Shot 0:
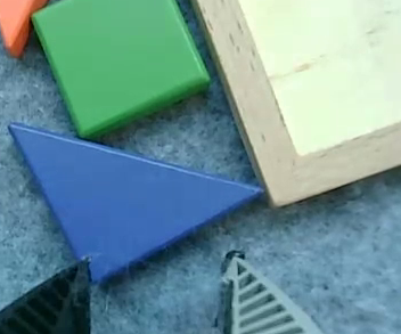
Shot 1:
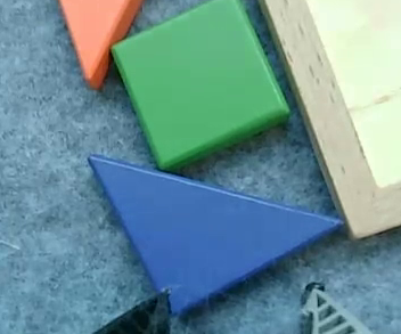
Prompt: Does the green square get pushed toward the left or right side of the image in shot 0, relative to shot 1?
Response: left

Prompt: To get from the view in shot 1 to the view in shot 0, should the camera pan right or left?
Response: right

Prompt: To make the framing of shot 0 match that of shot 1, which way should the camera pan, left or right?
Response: left

